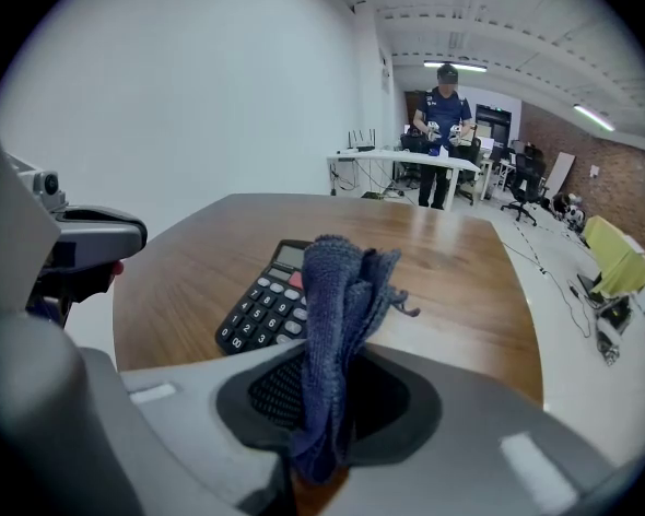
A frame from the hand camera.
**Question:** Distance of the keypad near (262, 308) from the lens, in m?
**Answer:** 0.160

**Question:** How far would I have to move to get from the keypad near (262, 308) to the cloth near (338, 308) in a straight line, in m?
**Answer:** 0.119

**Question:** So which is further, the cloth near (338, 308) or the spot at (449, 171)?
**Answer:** spot at (449, 171)

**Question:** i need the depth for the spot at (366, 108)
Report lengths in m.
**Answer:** 1.622

